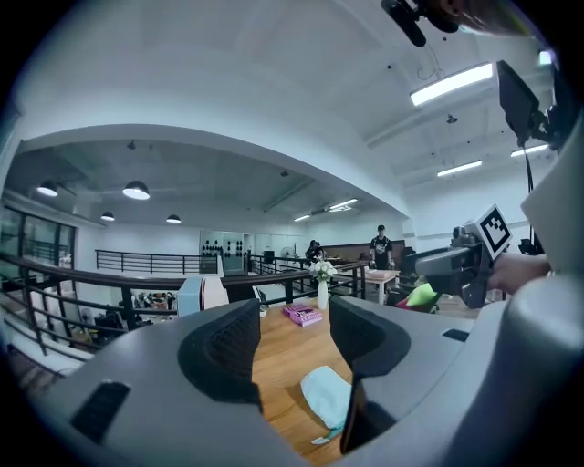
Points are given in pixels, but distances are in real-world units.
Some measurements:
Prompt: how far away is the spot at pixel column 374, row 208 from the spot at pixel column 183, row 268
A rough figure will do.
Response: Around 790 cm

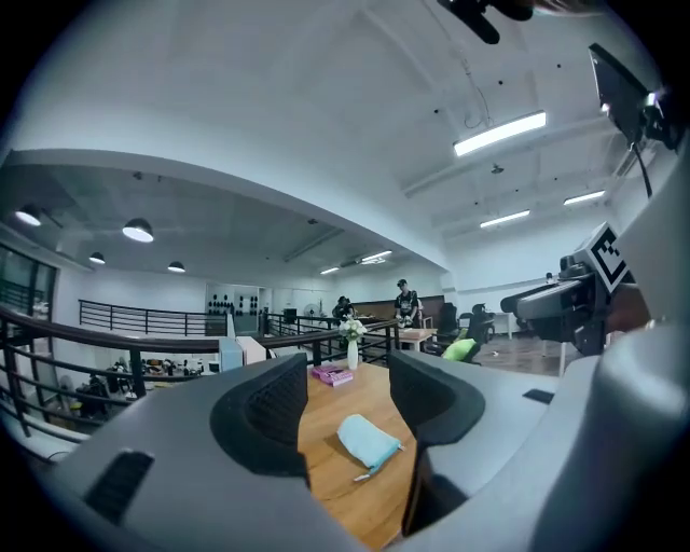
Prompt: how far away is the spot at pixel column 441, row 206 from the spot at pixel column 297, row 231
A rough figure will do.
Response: Around 384 cm

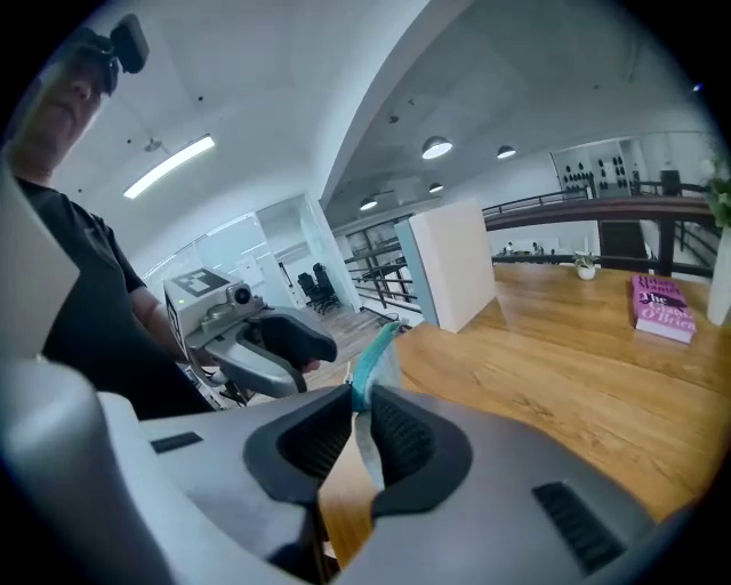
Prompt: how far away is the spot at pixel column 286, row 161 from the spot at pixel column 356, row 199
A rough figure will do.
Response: Around 287 cm

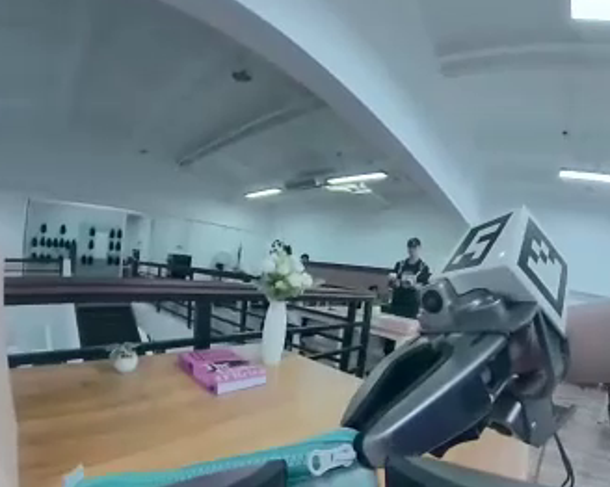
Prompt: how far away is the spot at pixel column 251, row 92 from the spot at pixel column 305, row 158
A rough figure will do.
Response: Around 191 cm

